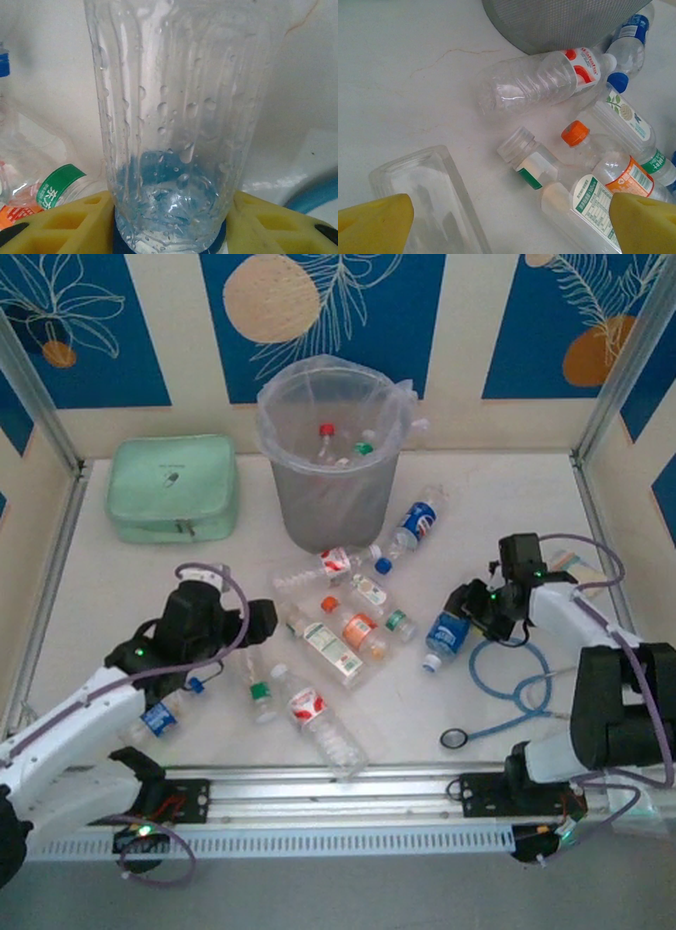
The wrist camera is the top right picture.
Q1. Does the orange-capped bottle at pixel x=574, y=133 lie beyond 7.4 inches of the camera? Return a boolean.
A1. true

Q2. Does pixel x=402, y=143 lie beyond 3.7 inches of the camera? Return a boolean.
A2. true

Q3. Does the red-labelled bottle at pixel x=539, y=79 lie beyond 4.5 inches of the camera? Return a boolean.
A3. true

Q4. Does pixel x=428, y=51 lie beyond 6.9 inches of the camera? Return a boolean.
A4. true

